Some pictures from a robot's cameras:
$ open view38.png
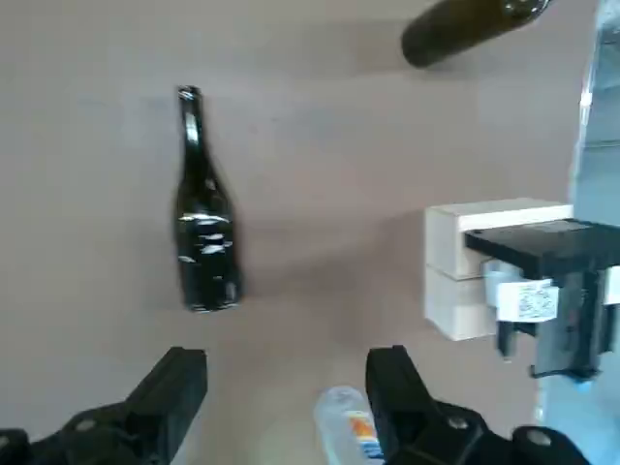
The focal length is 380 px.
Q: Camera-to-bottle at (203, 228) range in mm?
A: 479
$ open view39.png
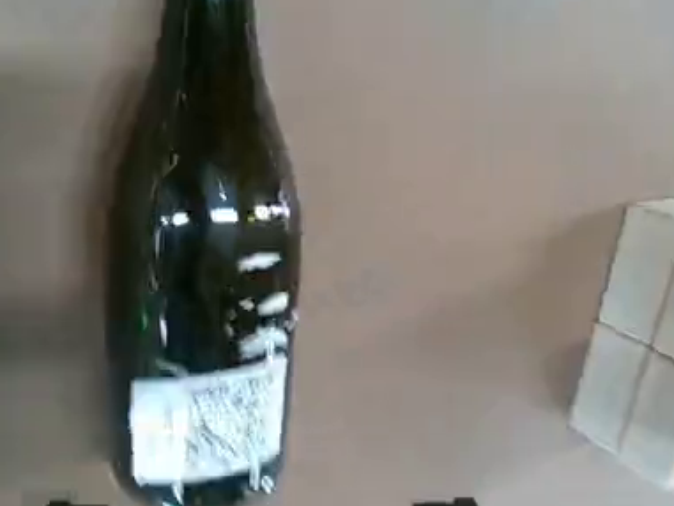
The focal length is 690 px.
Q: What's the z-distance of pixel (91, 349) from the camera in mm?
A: 330
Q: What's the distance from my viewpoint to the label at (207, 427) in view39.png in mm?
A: 277
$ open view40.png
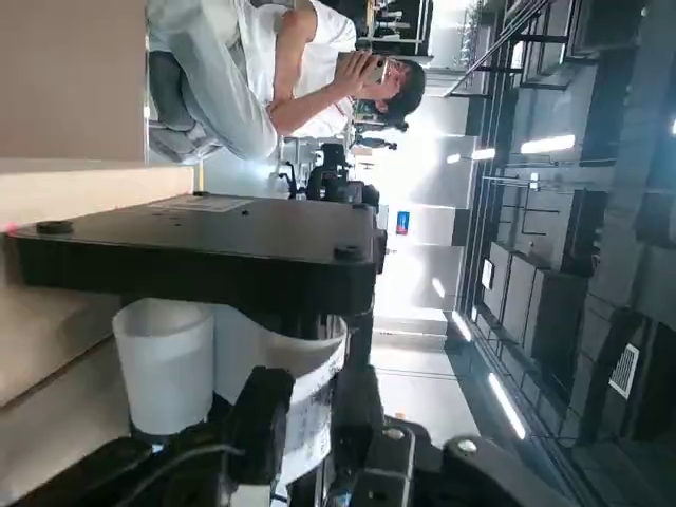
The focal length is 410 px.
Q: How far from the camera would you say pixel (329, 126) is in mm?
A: 1483
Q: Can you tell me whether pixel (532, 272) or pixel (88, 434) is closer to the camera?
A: pixel (88, 434)
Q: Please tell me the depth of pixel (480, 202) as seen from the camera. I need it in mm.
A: 6613
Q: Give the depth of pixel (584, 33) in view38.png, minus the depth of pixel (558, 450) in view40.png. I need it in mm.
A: -4005
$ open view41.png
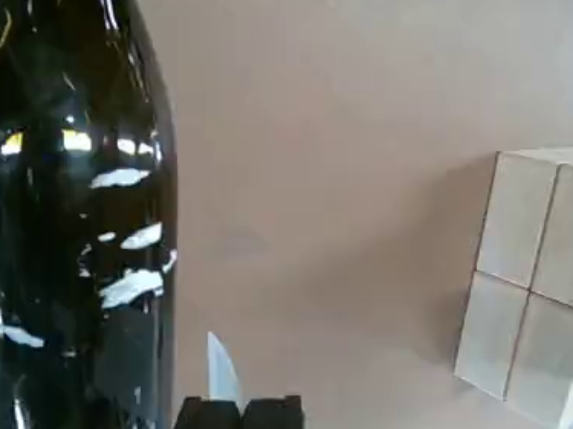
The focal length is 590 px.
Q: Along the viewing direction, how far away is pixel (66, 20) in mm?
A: 172
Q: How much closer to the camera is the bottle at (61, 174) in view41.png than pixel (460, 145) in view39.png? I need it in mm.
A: 246
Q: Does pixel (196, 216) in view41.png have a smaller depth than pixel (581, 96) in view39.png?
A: yes
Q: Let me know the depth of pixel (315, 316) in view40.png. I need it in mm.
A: 171
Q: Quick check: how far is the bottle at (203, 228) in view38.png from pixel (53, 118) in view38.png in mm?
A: 247
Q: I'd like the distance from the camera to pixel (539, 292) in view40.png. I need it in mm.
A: 5275
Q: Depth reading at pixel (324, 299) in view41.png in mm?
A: 376
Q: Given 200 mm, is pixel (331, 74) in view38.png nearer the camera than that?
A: no
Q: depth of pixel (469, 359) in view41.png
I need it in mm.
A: 498
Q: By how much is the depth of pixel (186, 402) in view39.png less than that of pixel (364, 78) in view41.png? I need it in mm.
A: 74
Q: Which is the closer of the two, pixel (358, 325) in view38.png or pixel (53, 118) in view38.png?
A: pixel (53, 118) in view38.png
